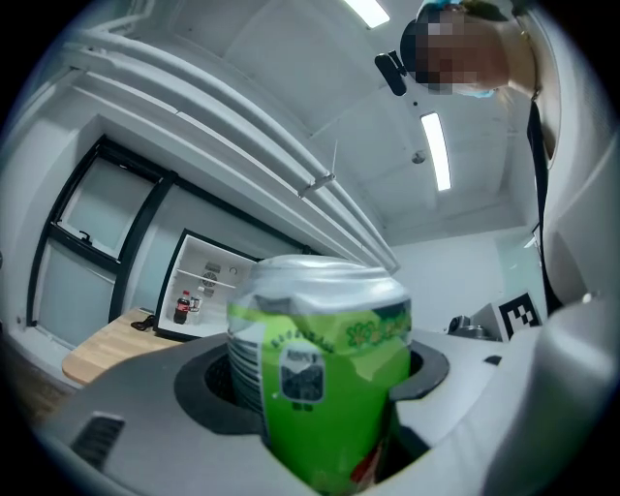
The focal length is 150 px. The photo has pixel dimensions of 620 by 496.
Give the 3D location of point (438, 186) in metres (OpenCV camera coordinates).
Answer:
(1.802, -0.897, 1.600)

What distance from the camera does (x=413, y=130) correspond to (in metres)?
1.422

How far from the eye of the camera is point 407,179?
7.141 ft

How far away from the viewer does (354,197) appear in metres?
2.319

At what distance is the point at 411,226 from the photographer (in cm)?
282.6

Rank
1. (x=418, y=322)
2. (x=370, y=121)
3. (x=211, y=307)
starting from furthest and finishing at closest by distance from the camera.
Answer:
1. (x=418, y=322)
2. (x=370, y=121)
3. (x=211, y=307)

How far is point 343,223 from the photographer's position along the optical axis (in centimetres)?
164.0

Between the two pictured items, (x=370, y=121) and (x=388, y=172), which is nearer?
(x=370, y=121)

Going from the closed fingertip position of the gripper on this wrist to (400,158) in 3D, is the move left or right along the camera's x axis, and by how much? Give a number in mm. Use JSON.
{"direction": "right", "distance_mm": 1386}

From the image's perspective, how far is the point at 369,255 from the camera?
7.935 ft

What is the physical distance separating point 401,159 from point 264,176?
82.99 inches

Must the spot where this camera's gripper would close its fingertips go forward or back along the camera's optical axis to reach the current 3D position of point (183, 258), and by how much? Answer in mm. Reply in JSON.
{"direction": "forward", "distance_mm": 479}

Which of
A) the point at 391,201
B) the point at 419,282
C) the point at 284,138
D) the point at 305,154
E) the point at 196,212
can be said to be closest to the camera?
the point at 284,138

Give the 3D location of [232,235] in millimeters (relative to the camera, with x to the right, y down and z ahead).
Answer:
(-776, -131, 1329)

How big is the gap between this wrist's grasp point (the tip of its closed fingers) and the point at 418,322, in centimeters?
289.1

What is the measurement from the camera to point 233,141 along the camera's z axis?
2.779 feet

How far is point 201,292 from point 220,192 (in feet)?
3.009

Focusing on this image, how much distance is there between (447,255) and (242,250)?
324.0 cm

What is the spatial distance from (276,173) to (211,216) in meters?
0.728

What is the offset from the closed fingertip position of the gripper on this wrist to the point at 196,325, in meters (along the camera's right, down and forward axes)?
(-0.572, 0.317, 0.443)

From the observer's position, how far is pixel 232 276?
81.3 centimetres

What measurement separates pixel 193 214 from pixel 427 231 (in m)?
3.728

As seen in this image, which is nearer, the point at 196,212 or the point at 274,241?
the point at 196,212

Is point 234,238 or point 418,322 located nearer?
point 234,238

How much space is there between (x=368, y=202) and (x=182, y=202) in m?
2.947

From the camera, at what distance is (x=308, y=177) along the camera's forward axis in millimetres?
1194

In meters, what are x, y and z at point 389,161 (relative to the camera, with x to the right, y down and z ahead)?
(1.247, -1.410, 1.967)
